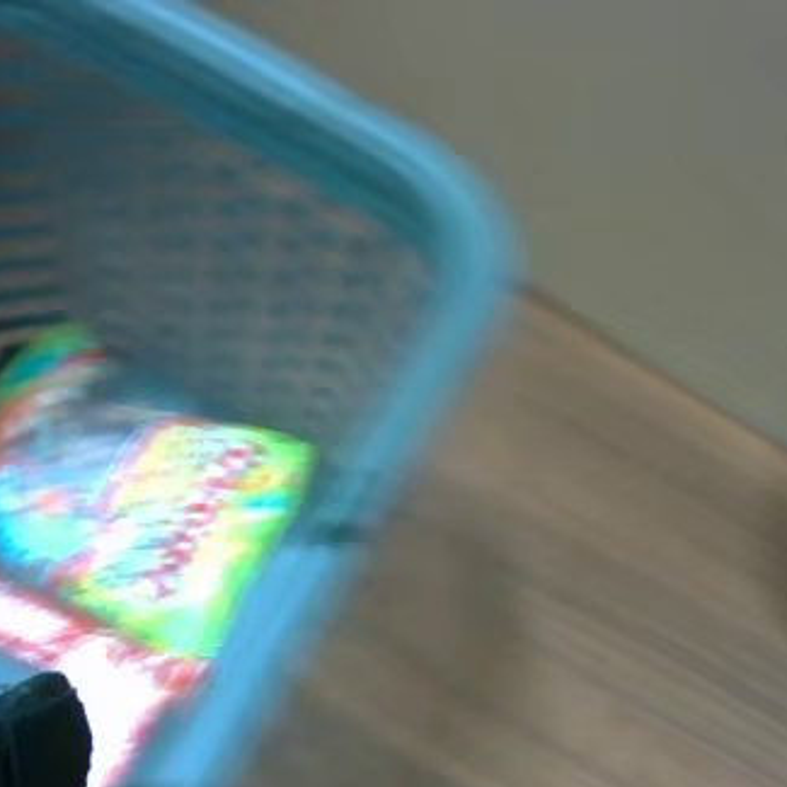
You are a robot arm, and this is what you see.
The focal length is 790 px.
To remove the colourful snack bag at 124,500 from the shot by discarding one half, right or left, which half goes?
Left
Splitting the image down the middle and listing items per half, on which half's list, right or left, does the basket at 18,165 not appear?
Right
